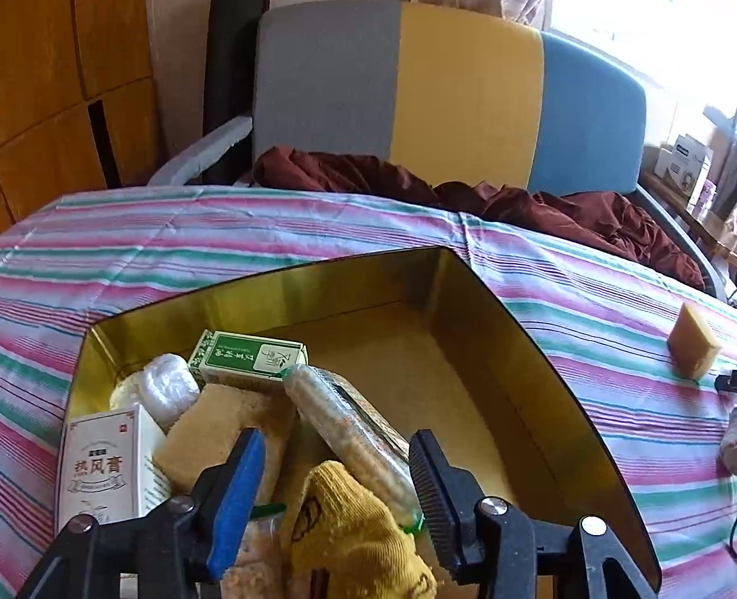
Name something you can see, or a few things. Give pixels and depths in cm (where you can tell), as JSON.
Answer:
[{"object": "tan sponge", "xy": [216, 429], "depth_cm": 16.4}, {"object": "clear-wrapped cracker roll", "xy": [349, 435]}, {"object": "gold-lined rectangular tin box", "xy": [527, 343], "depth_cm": 20.4}, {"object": "mustard-yellow knitted sock", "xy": [360, 550], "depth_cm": 10.5}]

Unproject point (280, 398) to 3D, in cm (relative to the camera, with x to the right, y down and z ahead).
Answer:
(-5.0, 5.7, 19.4)

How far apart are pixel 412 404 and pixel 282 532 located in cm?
12.2

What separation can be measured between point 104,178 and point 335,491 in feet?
3.92

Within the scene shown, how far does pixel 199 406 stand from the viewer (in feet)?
0.57

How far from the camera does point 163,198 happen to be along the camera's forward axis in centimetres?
43.9

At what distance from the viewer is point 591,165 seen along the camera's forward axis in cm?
81.1

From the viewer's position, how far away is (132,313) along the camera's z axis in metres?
0.20

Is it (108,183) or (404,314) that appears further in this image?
(108,183)

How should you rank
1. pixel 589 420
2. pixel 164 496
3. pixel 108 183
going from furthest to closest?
pixel 108 183 → pixel 589 420 → pixel 164 496

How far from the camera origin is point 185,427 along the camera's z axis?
0.16 metres

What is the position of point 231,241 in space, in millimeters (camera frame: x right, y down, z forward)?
(-144, -65, 355)

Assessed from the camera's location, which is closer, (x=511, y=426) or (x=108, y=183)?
(x=511, y=426)

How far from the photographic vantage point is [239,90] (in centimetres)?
86.3

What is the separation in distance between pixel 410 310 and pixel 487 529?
227mm

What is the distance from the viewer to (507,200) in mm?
437

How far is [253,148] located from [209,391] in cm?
89.4

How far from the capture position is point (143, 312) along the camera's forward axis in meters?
0.21
